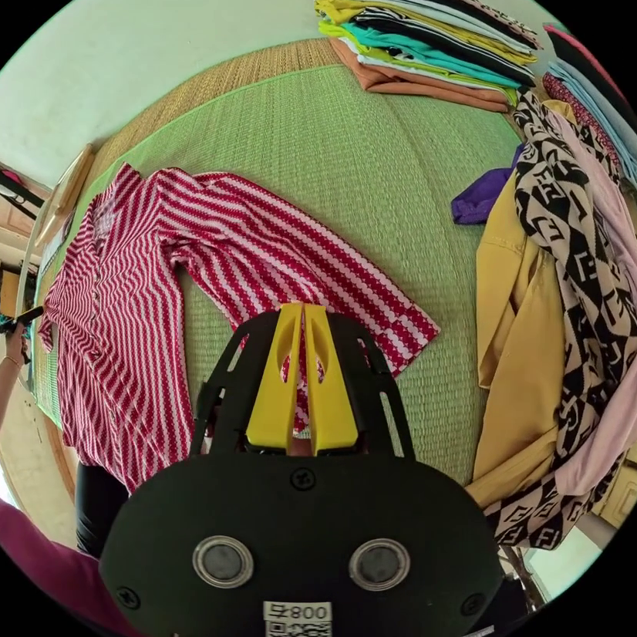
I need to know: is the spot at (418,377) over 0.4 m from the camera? no
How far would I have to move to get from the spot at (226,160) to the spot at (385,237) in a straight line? 26.9 cm
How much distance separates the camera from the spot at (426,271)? 19.9 cm
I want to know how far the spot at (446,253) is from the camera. 19.6 cm
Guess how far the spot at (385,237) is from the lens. 21.1 cm
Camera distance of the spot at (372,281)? 20.0 cm
